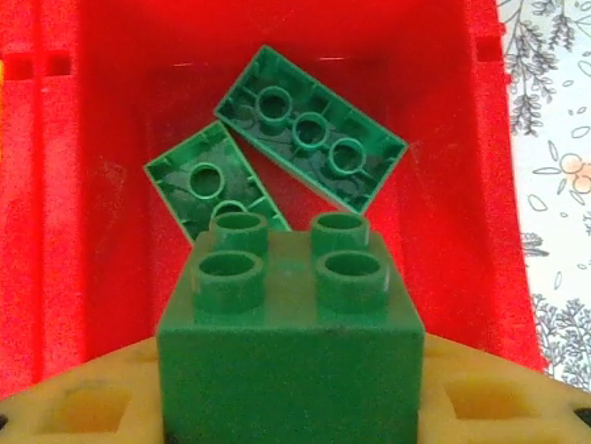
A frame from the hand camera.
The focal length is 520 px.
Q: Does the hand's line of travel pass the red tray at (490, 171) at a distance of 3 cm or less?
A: No.
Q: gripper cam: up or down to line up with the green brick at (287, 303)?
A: Up.
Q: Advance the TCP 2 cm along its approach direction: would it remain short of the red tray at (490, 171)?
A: Yes.
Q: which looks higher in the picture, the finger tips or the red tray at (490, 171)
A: The red tray at (490, 171).
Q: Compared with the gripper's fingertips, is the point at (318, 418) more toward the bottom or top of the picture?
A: Bottom.
